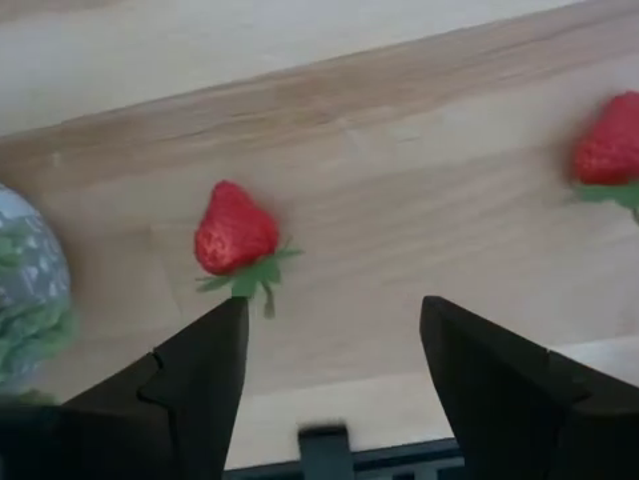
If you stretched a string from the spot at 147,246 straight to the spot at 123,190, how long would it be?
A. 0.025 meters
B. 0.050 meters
A

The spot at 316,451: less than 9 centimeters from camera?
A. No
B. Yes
A

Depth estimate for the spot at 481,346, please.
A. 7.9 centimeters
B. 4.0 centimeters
A

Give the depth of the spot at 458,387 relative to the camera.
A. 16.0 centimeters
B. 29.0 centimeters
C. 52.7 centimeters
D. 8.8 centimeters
D

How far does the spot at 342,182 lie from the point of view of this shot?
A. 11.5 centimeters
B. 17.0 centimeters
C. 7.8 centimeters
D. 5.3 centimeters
B

